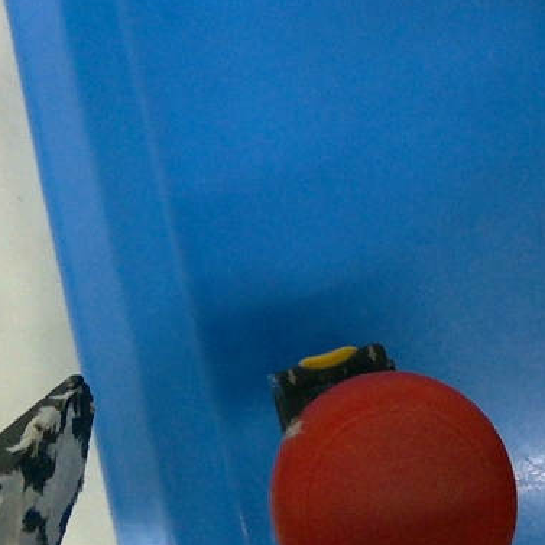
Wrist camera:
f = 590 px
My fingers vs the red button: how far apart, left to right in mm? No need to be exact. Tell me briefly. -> Something like 7mm to the right.
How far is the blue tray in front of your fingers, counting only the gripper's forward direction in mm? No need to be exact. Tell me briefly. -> 88mm ahead.
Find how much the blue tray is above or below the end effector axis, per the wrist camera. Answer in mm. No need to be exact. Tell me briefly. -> 19mm up in the wrist view.
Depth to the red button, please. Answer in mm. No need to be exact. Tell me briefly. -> About 84mm.
